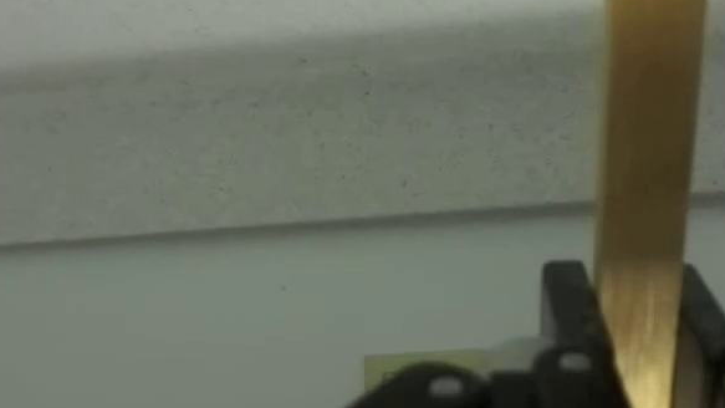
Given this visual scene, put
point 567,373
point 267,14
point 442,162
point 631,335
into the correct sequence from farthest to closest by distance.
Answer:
point 442,162
point 267,14
point 631,335
point 567,373

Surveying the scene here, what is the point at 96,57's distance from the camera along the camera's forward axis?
0.561m

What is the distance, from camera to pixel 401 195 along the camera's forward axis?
547mm

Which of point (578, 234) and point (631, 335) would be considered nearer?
point (631, 335)

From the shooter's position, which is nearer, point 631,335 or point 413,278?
point 631,335

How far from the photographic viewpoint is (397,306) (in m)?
0.540

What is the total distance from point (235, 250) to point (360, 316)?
0.091 metres

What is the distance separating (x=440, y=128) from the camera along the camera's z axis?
546mm

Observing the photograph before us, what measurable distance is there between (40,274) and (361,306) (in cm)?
21.3

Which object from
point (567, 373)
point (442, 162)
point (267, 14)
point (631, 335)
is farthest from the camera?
point (442, 162)

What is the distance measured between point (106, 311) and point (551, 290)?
0.476 metres

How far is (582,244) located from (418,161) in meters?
0.109

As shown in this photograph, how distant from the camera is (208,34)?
529 mm

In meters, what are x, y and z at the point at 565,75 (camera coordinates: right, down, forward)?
(0.120, -0.076, 0.530)

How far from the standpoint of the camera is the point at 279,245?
56.8cm

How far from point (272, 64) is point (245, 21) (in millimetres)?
47

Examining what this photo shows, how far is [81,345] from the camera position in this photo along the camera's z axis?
1.931 ft

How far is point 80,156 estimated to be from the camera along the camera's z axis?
1.964ft

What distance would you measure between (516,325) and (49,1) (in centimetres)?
31.2

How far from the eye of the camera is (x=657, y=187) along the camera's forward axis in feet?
0.436

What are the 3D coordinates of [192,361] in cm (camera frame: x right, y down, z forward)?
(-10.2, 9.6, 56.6)

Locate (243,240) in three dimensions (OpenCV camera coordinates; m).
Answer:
(-0.073, 0.023, 0.575)
